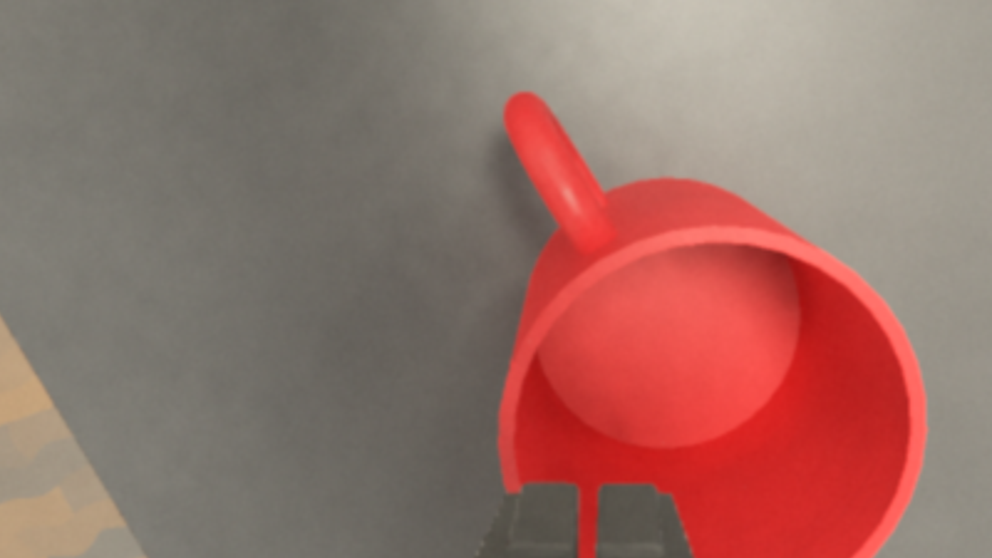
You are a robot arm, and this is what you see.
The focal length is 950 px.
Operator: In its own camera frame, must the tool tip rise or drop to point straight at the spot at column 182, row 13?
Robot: up
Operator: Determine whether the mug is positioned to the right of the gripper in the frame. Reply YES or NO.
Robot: YES
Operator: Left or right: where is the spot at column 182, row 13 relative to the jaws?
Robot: left
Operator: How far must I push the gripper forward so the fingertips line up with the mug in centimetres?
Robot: 17
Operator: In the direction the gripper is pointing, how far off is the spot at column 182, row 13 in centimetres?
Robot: 17
